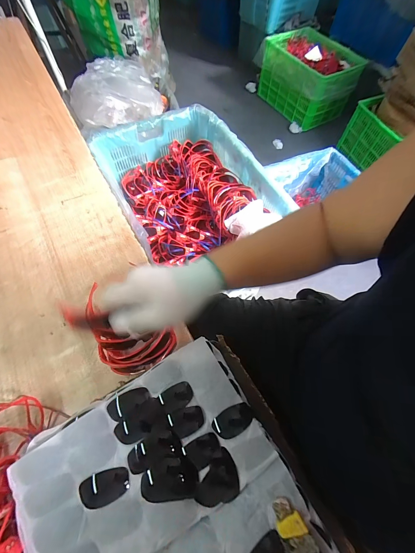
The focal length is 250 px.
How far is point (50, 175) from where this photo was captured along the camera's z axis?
2.277ft

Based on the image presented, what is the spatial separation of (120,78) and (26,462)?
189.3 cm

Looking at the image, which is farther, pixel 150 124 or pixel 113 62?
pixel 113 62

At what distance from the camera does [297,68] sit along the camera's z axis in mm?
2024

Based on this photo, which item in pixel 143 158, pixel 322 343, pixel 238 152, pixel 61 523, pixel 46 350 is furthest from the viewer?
pixel 143 158

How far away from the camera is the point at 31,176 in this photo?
0.684 meters

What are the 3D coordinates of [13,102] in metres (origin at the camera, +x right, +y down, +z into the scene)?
(-0.652, -0.584, 0.835)

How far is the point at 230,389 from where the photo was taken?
35.5 cm

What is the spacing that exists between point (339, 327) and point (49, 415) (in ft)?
1.662

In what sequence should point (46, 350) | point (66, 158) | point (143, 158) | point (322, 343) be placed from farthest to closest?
point (143, 158) > point (66, 158) > point (46, 350) > point (322, 343)

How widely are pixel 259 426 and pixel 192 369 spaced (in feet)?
0.390

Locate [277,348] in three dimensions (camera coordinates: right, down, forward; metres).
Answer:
(0.125, 0.129, 0.447)

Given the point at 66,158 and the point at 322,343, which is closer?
the point at 322,343

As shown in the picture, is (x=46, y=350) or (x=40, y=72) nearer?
(x=46, y=350)

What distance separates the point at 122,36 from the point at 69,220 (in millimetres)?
1669

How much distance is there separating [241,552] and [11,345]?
497 millimetres

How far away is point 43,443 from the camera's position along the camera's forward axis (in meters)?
0.313

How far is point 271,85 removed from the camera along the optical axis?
2.257 meters

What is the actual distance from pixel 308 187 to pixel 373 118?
63.1cm

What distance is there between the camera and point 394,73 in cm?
161.7

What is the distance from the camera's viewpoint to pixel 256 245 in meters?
0.333

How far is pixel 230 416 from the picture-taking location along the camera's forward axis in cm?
36.0

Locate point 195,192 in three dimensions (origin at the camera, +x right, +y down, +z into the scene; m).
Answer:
(-0.042, -0.300, 0.887)
